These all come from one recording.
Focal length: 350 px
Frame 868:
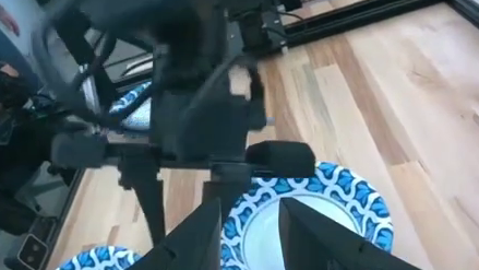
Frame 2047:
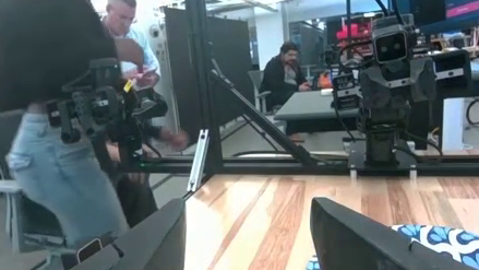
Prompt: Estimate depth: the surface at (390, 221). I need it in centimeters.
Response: 54.3

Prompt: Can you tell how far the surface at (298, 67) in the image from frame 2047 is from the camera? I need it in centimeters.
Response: 479.0

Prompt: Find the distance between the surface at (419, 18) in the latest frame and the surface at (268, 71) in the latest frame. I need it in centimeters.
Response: 375.9

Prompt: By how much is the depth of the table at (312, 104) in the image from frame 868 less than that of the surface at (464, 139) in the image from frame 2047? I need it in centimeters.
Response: 259.6

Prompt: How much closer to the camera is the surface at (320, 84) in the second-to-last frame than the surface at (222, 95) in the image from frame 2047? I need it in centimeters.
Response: 16.6

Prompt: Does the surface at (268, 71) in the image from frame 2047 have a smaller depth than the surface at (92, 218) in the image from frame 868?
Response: Nope

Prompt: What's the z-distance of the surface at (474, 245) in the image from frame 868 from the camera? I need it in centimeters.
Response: 36.5

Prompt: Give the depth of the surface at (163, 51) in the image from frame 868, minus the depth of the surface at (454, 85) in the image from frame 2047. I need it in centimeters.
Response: -30.1

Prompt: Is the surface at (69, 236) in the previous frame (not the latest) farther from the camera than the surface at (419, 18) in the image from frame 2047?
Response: Nope

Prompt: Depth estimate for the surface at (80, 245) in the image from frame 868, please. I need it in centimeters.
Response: 51.2

